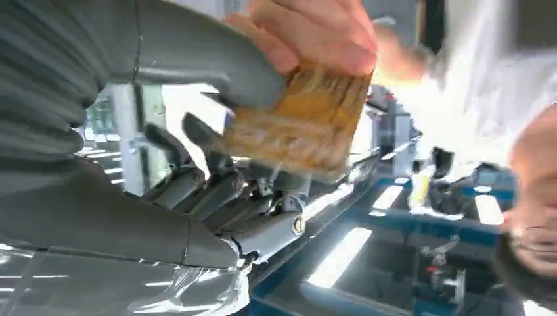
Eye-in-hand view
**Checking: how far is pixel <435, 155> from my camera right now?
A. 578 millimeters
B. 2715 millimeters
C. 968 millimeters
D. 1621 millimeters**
D

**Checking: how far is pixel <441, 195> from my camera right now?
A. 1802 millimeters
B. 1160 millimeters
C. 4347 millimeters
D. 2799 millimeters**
A

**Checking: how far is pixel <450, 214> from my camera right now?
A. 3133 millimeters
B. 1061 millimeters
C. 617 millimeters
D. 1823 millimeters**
D

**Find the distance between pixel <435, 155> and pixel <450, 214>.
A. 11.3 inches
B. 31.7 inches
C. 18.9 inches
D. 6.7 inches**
C

